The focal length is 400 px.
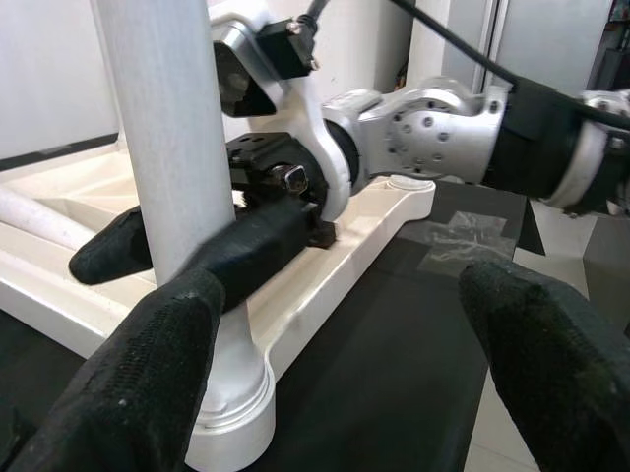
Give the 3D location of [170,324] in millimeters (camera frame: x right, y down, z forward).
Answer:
(-27, 16, 73)

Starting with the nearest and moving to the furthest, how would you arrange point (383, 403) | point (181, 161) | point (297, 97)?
point (181, 161) < point (297, 97) < point (383, 403)

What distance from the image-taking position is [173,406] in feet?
0.221

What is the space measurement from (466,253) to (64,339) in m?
0.378

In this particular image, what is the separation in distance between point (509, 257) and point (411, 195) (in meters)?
0.127

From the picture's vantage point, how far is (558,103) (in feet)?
0.631

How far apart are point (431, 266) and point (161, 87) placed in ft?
1.131

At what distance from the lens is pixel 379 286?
383 mm

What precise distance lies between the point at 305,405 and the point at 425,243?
0.857 ft

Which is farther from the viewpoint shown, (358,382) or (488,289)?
(358,382)

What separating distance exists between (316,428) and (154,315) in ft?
0.666

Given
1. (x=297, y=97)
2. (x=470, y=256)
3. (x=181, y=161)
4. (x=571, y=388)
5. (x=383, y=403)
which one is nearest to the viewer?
(x=571, y=388)

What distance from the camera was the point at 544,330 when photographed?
0.229ft

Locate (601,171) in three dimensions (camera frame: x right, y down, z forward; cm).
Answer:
(13.8, -3.2, 19.3)

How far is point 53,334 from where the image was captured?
11.54 inches

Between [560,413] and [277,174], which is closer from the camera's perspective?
[560,413]

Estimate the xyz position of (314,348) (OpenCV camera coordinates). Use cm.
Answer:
(-0.3, 8.5, 30.5)

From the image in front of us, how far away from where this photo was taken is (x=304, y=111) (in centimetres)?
18.6

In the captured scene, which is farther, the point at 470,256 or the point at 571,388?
the point at 470,256

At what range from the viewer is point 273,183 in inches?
6.76

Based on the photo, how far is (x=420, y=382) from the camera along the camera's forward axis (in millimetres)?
279

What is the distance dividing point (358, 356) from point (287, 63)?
0.215 meters

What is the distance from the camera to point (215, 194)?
0.454 ft
